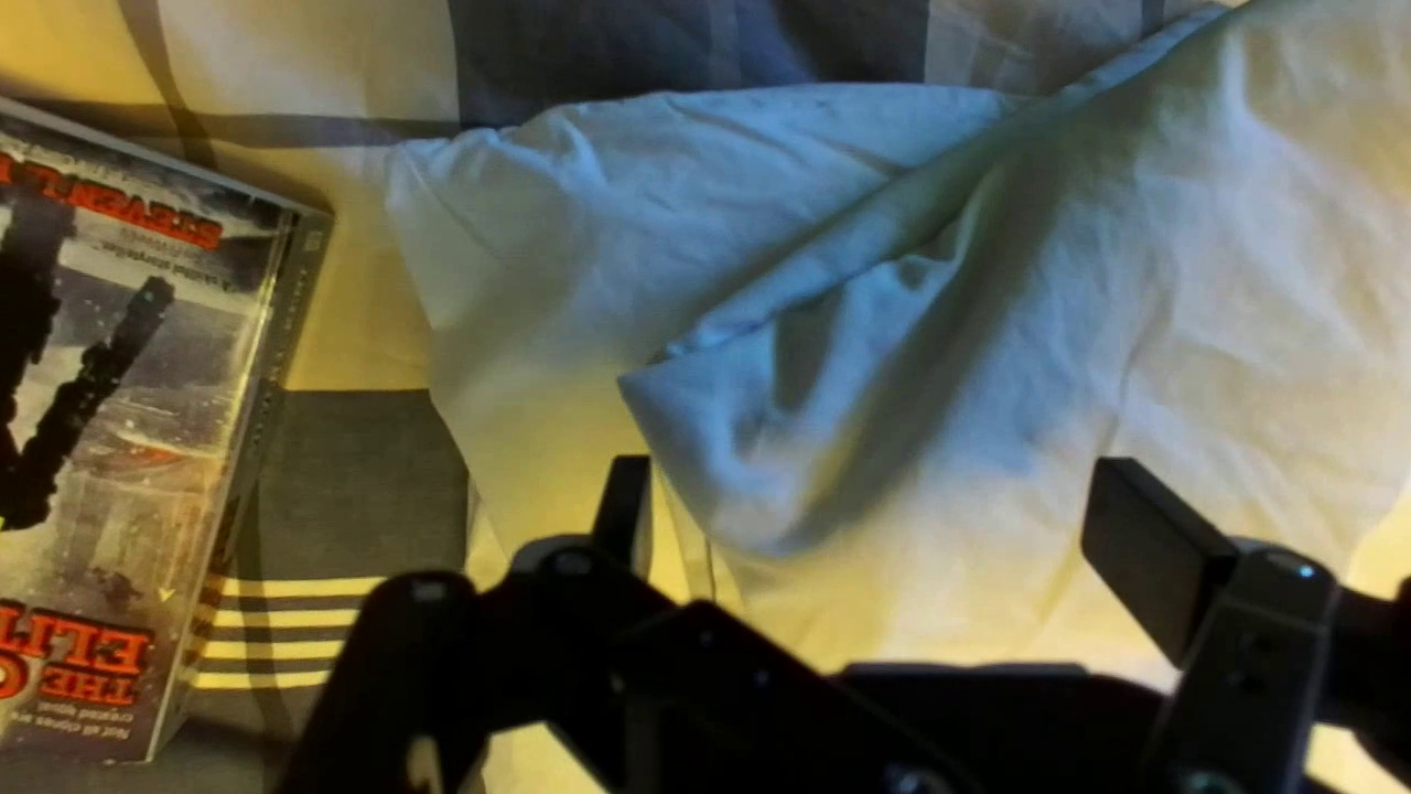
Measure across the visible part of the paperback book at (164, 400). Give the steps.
Actual size ≈ 17.2 cm
Endpoints: (164, 154), (164, 744)
Size in the image = 744 - 154 = 590 px
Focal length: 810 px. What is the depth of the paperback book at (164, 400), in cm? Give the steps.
Depth = focal length * actual size / size in the image = 810 * 17.2 / 590 = 23.6 cm
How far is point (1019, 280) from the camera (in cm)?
18.1
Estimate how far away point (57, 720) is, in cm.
23.0
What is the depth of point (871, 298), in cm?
17.9
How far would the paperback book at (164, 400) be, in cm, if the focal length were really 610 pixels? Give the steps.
Depth = focal length * actual size / size in the image = 610 * 17.2 / 590 = 17.8 cm
